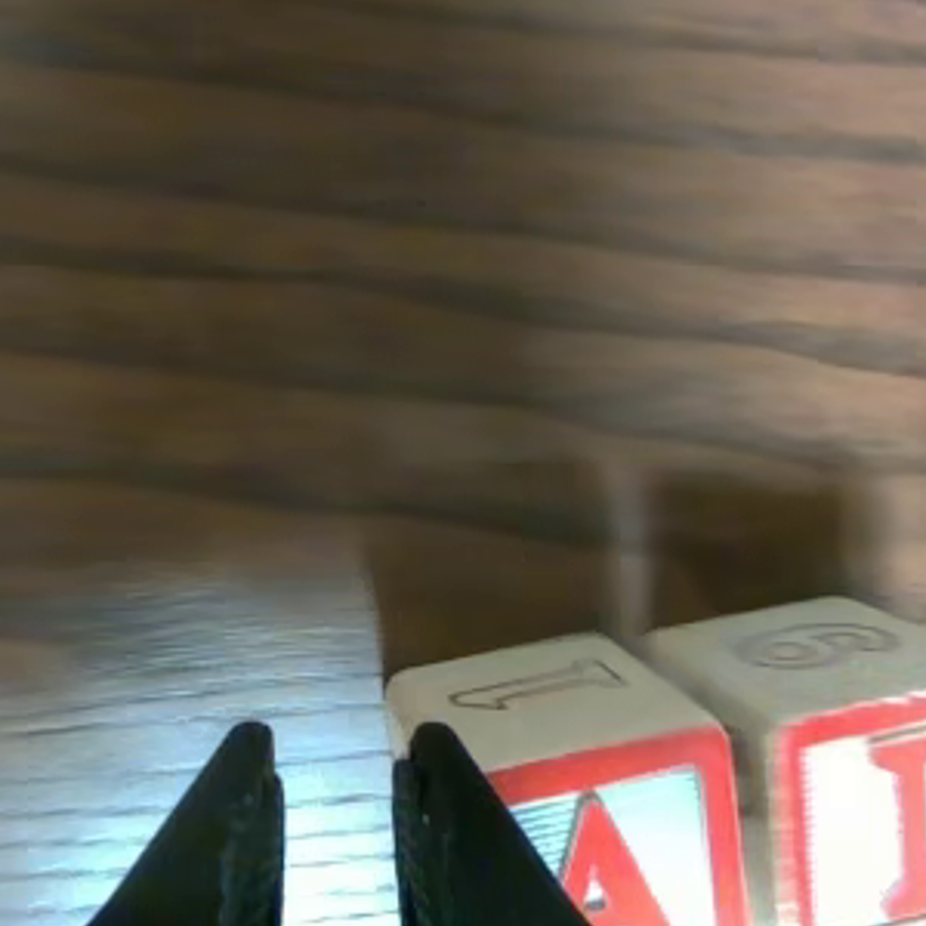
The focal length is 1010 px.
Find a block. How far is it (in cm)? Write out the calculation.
Pixel: (594, 748)
Endpoints: (469, 658), (746, 908)
Span in pixels = √((746 − 469)² + (908 − 658)²) = 373 px
Physical span ≈ 3.9 cm
Distance = focal length × physical span ÷ span in pixels = 1010 × 3.9 ÷ 373 = 10.6 cm
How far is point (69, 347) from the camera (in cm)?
11.4
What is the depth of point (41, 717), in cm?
11.8
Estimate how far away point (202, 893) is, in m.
0.07
